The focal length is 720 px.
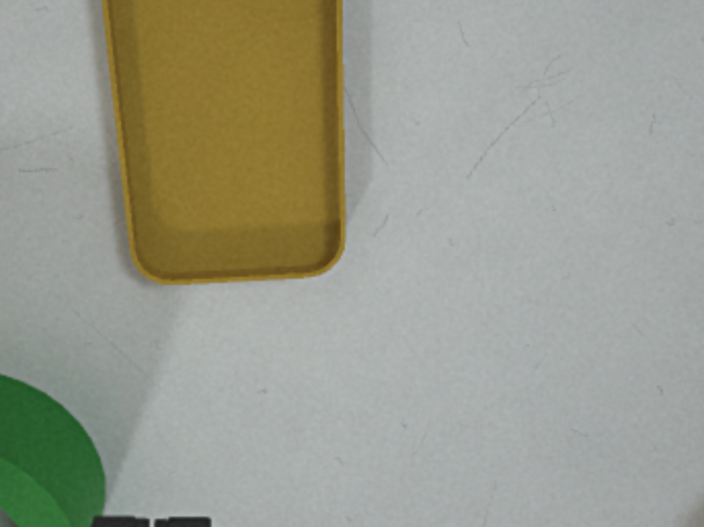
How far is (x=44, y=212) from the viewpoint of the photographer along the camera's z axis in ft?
0.853

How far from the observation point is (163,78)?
0.812ft

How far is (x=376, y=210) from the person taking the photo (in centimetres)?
27.9

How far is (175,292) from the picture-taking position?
0.915ft

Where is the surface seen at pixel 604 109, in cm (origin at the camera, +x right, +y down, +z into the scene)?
(9.0, -5.6, 27.9)

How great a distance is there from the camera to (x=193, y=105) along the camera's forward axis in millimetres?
252

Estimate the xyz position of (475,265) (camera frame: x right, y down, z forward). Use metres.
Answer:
(0.047, 0.001, 0.293)

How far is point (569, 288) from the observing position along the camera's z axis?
0.991 ft

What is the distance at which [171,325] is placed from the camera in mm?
283

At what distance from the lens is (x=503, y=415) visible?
319 mm

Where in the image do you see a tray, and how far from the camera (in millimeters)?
[228,97], 253 millimeters
